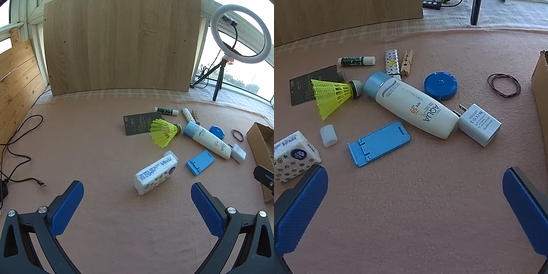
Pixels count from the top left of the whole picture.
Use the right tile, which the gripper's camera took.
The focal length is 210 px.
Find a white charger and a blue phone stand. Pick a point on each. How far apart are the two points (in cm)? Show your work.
White charger: at (479, 124), depth ≈ 24.7 cm
Blue phone stand: at (378, 143), depth ≈ 26.4 cm
Difference in the image plane ≈ 12.8 cm
Depth difference = 26.4 - 24.7 = 1.7 cm
Straight-line distance = √(difference in the image plane² + depth difference²) = √(12.8² + 1.7²) = 12.9 cm
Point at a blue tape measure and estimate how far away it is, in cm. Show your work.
Pixel: (441, 85)
Edge pixels: (425, 77), (456, 93)
Span in pixels = √((456 - 425)² + (93 - 77)²) = 35 px
Physical span ≈ 5.2 cm
Distance = focal length · physical span / span in pixels = 210 · 5.2 / 35 = 31.2 cm
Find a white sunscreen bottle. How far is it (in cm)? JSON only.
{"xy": [411, 106], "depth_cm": 27.0}
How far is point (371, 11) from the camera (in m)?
0.437
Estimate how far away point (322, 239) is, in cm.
19.5
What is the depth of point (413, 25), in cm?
44.0
